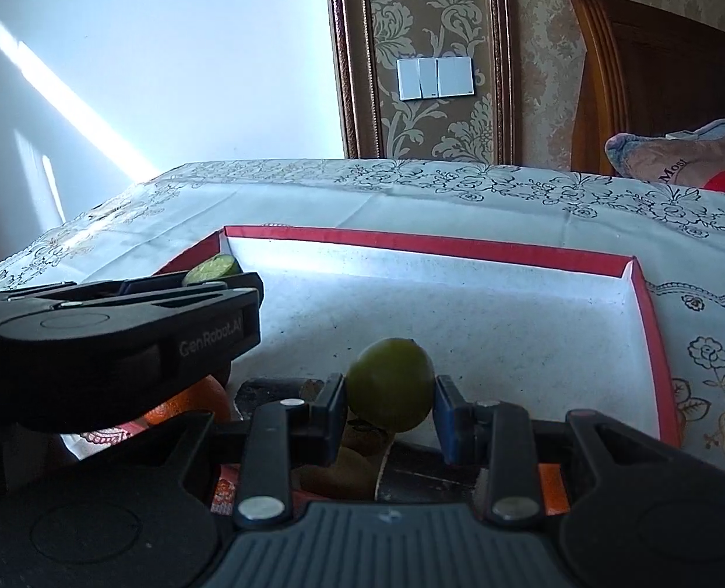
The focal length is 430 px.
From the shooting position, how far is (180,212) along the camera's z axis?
519mm

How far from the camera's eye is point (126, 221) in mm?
528

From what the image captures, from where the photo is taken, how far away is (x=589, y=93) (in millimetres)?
930

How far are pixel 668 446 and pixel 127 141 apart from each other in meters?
1.012

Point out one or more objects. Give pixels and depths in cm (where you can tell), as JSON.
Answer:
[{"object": "kiwi", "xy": [344, 471]}, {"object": "cucumber chunk", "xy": [210, 268]}, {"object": "round green fruit", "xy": [390, 389], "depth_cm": 13.2}]

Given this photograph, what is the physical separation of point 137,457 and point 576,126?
4.028 ft

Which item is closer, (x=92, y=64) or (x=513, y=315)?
(x=513, y=315)

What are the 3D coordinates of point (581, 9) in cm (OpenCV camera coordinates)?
(55.3, -73.3, 83.3)

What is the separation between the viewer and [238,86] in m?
0.819

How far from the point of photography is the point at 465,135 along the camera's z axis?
93.2 centimetres

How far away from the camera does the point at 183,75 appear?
0.779 m

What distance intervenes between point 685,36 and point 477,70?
82.4 cm

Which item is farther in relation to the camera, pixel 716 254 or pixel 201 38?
pixel 201 38

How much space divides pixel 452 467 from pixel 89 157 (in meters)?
0.995

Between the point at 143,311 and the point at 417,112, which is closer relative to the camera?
the point at 143,311

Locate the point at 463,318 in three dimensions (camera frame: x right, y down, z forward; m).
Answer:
(0.062, 0.015, 0.262)

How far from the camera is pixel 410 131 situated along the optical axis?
2.949ft

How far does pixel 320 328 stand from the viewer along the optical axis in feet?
0.908
